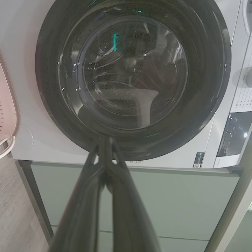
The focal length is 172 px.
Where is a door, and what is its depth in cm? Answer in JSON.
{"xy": [132, 74], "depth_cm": 50.0}
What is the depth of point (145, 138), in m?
0.532
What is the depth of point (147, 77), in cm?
49.0
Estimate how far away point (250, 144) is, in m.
0.553
